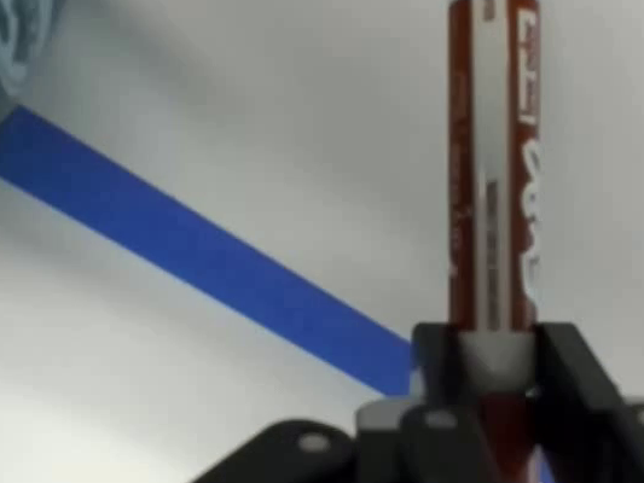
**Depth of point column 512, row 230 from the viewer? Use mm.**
162 mm.

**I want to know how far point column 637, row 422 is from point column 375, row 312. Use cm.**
14.1 cm.

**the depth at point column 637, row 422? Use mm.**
125 mm.

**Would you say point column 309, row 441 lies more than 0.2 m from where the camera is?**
No.

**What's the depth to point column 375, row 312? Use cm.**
26.2 cm.

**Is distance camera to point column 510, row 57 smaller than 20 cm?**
Yes.

